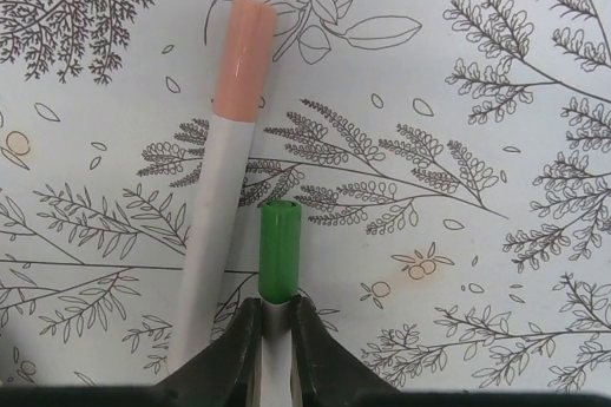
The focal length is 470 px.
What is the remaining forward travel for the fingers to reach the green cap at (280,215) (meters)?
Roughly 0.015 meters
